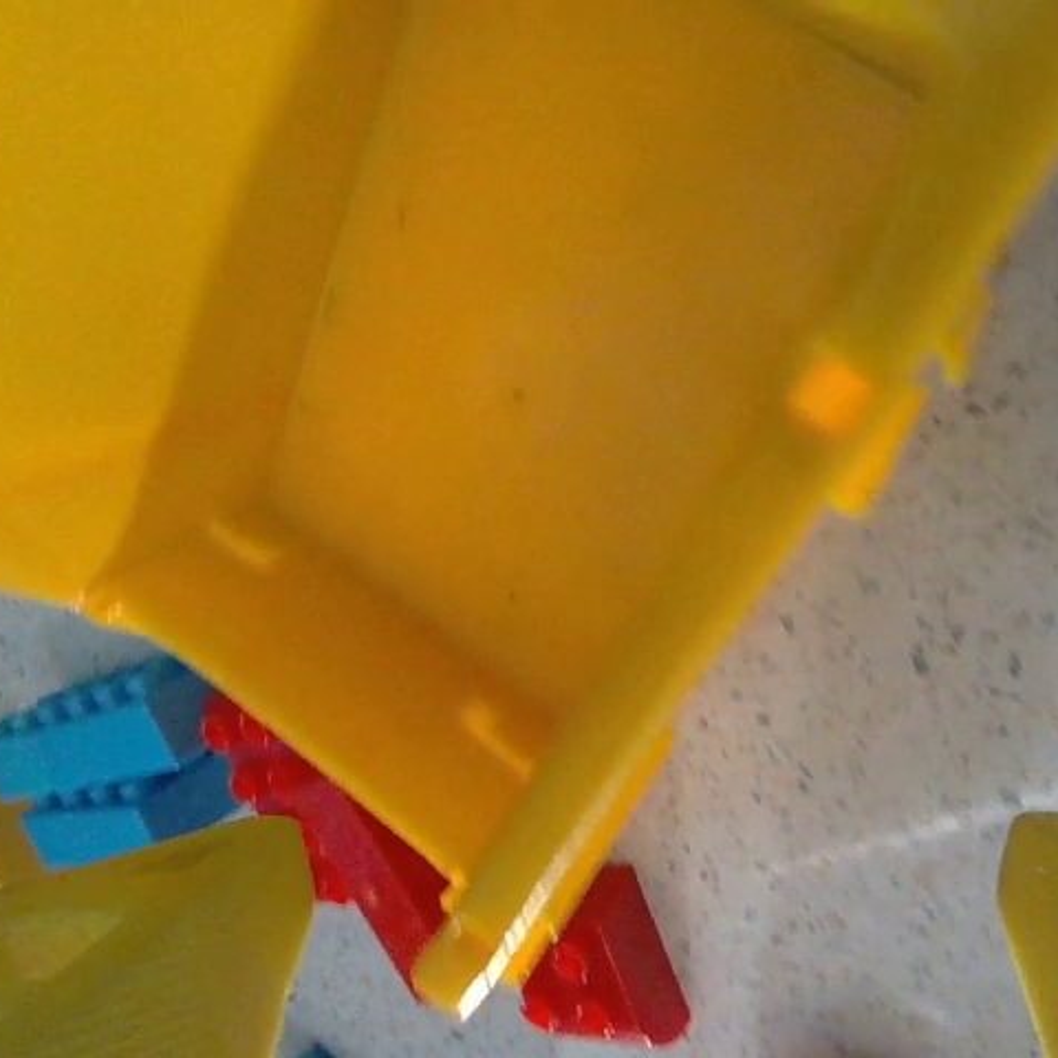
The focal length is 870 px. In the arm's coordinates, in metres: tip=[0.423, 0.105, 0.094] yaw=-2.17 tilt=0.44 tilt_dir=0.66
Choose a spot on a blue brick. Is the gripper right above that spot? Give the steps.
Blue brick: at (124, 726)
Going straight down, the gripper lands at: (825, 594)
Error right in the image ≈ -0.169 m
Error up in the image ≈ -0.050 m
Image right, in the arm's axes = (cos(yaw), sin(yaw)) = (cos(-2.17), sin(-2.17)) = (-0.564, -0.826)
Image up, in the arm's axes = (-sin(yaw), cos(yaw)) = (0.826, -0.564)
Move = error right × image right + error up × image up = -0.169 × (-0.564, -0.826) + (-0.050) × (0.826, -0.564) = (0.054, 0.168) m
Target = tip + move = (0.423, 0.105) + (0.054, 0.168) = (0.477, 0.273) m
Distance to move = √(0.054² + 0.168²) = 0.176 m
Lined up (within 0.02 m)? 0.176 ≥ 0.02, so no
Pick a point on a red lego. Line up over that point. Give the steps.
Red lego: at (605, 981)
Going straight down, the gripper lands at: (825, 594)
Error right in the image ≈ -0.042 m
Error up in the image ≈ -0.095 m
Image right, in the arm's axes = (cos(yaw), sin(yaw)) = (cos(-2.17), sin(-2.17)) = (-0.564, -0.826)
Image up, in the arm's axes = (-sin(yaw), cos(yaw)) = (0.826, -0.564)
Move = error right × image right + error up × image up = -0.042 × (-0.564, -0.826) + (-0.095) × (0.826, -0.564) = (-0.055, 0.088) m
Target = tip + move = (0.423, 0.105) + (-0.055, 0.088) = (0.368, 0.193) m
Distance to move = √((-0.055)² + 0.088²) = 0.104 m
Lined up to begin with (within 0.02 m)? 0.104 ≥ 0.02, so no
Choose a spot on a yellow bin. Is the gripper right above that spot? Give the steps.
Yellow bin: at (413, 358)
Going straight down, the gripper lands at: (825, 594)
Error right in the image ≈ -0.086 m
Error up in the image ≈ 0.042 m
Image right, in the arm's axes = (cos(yaw), sin(yaw)) = (cos(-2.17), sin(-2.17)) = (-0.564, -0.826)
Image up, in the arm's axes = (-sin(yaw), cos(yaw)) = (0.826, -0.564)
Move = error right × image right + error up × image up = -0.086 × (-0.564, -0.826) + 0.042 × (0.826, -0.564) = (0.083, 0.047) m
Target = tip + move = (0.423, 0.105) + (0.083, 0.047) = (0.506, 0.152) m
Distance to move = √(0.083² + 0.047²) = 0.095 m
Lined up (within 0.02 m)? 0.095 ≥ 0.02, so no
